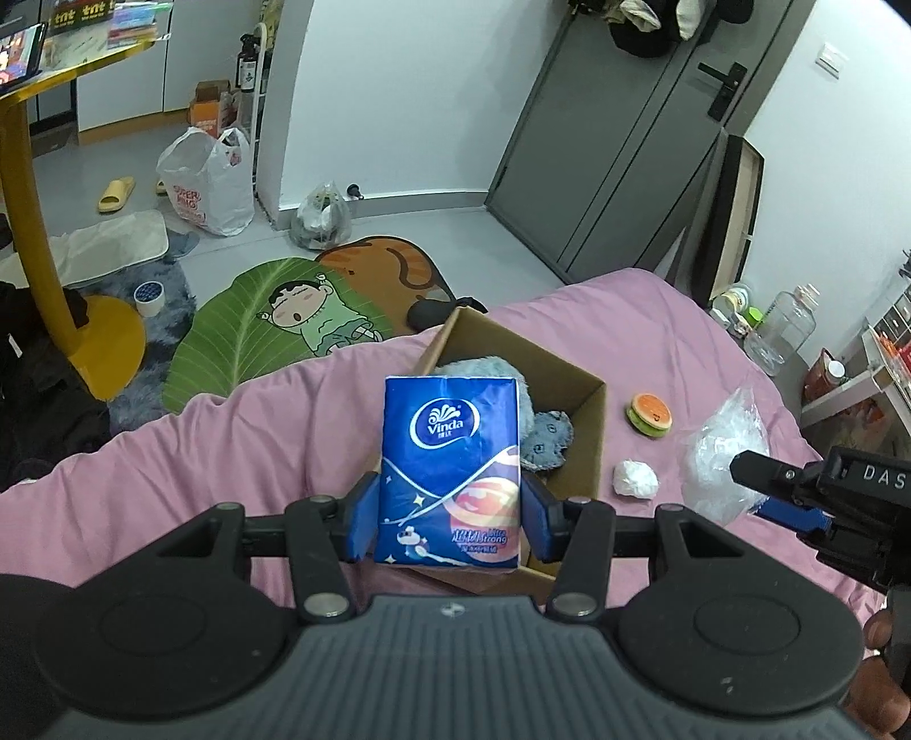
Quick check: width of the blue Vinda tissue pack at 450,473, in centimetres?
4.6

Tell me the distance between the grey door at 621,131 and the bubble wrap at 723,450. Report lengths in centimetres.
135.1

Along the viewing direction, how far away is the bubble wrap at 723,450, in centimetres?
18.1

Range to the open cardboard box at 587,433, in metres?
0.349

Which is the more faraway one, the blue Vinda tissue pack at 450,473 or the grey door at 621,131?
grey door

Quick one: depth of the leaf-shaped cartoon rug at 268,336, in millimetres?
947

